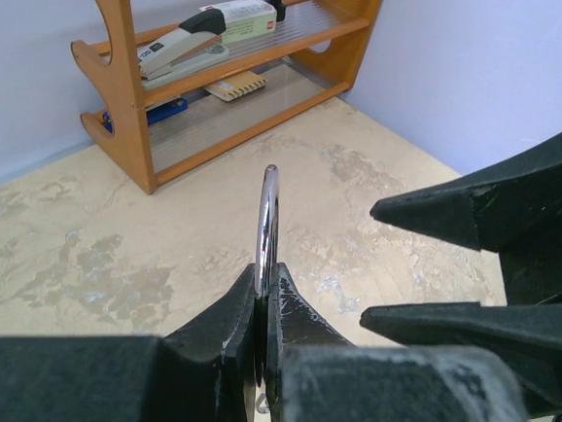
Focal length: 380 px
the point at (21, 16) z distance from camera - 0.470 m
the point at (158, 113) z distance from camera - 0.659 m
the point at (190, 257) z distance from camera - 0.496 m
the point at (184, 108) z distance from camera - 0.691 m
